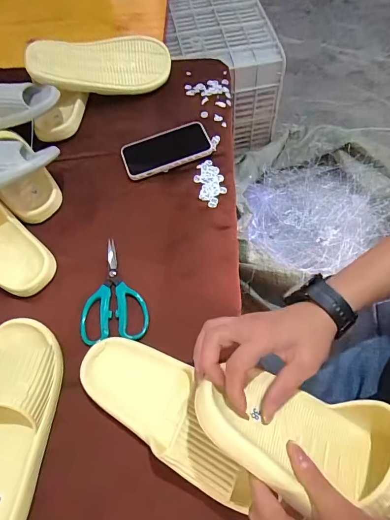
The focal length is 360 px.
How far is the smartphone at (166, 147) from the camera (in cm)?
61.2
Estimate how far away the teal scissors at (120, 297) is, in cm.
51.2
